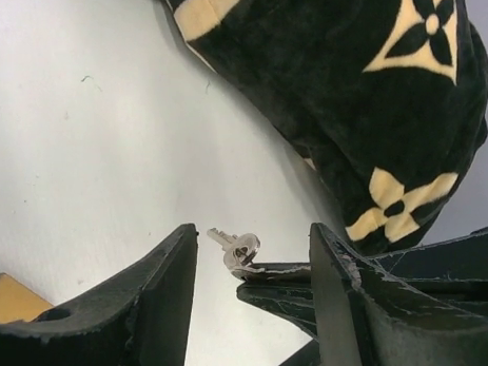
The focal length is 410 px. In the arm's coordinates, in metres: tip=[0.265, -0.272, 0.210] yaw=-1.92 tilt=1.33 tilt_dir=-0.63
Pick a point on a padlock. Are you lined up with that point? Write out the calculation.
Padlock: at (6, 302)
Spot straight below the gripper: (34, 272)
Offset right in the picture ≈ -0.018 m
Offset up in the picture ≈ -0.019 m
Picture right, in the arm's axes = (cos(yaw), sin(yaw)) = (cos(-1.92), sin(-1.92)) = (-0.342, -0.940)
Picture up, in the arm's axes = (-sin(yaw), cos(yaw)) = (0.940, -0.342)
Move = offset right · picture right + offset up · picture up = -0.018 · (-0.342, -0.940) + (-0.019) · (0.940, -0.342) = (-0.012, 0.023) m
Goal = tip + move = (0.265, -0.272) + (-0.012, 0.023) = (0.253, -0.249) m
Distance to move = √((-0.012)² + 0.023²) = 0.026 m
Lined up (within 0.02 m)? 0.026 ≥ 0.02, so no
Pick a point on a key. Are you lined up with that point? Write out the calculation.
Key: at (241, 249)
Spot straight below the gripper: (34, 272)
Offset right in the picture ≈ 0.025 m
Offset up in the picture ≈ 0.001 m
Picture right, in the arm's axes = (cos(yaw), sin(yaw)) = (cos(-1.92), sin(-1.92)) = (-0.342, -0.940)
Picture up, in the arm's axes = (-sin(yaw), cos(yaw)) = (0.940, -0.342)
Move = offset right · picture right + offset up · picture up = 0.025 · (-0.342, -0.940) + 0.001 · (0.940, -0.342) = (-0.008, -0.024) m
Goal = tip + move = (0.265, -0.272) + (-0.008, -0.024) = (0.257, -0.296) m
Distance to move = √((-0.008)² + (-0.024)²) = 0.025 m
Lined up (within 0.02 m)? 0.025 ≥ 0.02, so no
